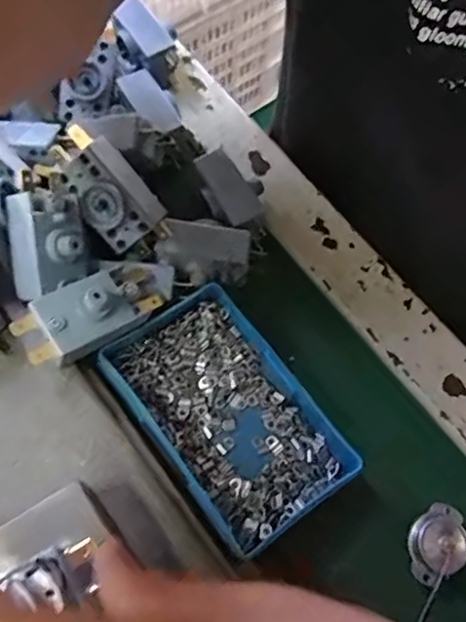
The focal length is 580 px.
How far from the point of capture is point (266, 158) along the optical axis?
350mm

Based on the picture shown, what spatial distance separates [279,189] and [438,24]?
0.14 metres

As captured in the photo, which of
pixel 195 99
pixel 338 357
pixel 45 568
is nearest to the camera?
pixel 45 568

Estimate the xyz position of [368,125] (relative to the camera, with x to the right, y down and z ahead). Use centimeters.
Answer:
(7.8, -10.6, 35.1)

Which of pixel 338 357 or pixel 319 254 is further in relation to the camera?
pixel 338 357

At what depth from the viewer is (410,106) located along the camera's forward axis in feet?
1.12

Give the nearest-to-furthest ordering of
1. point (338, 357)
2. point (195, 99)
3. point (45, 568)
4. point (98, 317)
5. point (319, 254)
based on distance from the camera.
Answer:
point (45, 568) < point (98, 317) < point (319, 254) < point (195, 99) < point (338, 357)

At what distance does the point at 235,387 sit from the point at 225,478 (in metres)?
0.04

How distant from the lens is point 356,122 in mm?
352

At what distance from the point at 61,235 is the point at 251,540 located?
0.16 metres

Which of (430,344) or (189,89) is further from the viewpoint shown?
(189,89)

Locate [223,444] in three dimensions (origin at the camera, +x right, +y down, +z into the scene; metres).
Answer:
(-0.005, 0.065, 0.274)

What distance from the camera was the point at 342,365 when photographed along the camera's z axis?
0.49 m

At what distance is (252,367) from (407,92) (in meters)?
0.18

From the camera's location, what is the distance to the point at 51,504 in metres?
0.21

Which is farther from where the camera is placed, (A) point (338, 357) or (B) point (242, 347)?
(A) point (338, 357)

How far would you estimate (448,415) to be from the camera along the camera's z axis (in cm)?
28.7

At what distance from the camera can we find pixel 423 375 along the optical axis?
11.66 inches

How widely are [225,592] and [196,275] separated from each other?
0.575ft

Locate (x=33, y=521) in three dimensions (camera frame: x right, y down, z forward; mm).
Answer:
(-75, 80, 211)

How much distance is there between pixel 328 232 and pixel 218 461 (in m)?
0.14

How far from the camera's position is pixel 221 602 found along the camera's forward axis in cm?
14.7

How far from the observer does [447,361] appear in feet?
0.99
